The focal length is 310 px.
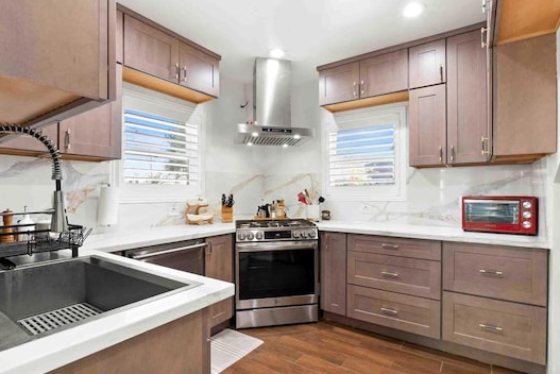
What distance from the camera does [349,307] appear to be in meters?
2.75

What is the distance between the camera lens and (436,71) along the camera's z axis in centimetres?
263

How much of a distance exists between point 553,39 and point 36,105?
8.70ft

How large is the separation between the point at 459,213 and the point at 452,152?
0.62 metres

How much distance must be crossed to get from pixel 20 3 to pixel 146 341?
0.78 meters

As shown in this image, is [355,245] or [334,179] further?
[334,179]

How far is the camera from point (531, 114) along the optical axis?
1.92 metres

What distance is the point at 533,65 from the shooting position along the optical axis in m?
1.92

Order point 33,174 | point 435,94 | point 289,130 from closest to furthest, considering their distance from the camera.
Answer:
1. point 33,174
2. point 435,94
3. point 289,130

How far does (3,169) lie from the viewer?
207 cm

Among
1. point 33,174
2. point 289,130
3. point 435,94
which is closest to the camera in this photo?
point 33,174

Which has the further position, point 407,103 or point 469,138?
point 407,103

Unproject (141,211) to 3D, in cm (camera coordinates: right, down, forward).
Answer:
(-125, 23, 285)

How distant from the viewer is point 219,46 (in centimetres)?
294

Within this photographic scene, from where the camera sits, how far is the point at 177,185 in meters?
3.20

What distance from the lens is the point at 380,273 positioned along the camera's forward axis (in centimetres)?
259

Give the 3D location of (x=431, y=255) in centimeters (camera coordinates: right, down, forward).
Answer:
(120, 54, 235)

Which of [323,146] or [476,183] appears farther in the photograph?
[323,146]

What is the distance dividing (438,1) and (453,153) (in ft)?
3.76

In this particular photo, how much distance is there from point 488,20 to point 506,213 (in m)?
1.38

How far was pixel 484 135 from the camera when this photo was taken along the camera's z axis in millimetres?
2382

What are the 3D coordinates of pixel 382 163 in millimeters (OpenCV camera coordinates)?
(1095, -252, 3253)

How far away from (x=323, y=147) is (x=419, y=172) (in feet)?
3.64
